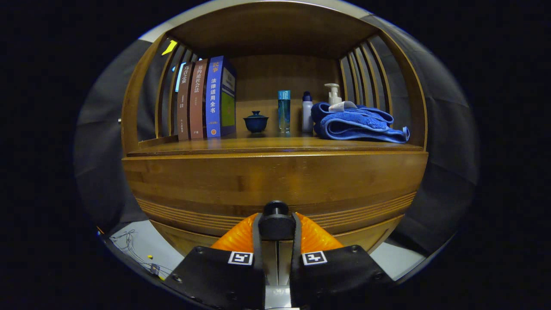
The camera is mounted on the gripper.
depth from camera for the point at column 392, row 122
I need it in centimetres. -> Approximately 20.4 cm.
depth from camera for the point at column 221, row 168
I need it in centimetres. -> Approximately 13.7 cm.
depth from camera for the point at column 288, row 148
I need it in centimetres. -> Approximately 14.4 cm.
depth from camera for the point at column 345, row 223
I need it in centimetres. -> Approximately 15.4 cm.
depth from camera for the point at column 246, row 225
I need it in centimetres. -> Approximately 11.1 cm.
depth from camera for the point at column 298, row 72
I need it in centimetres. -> Approximately 43.4 cm.
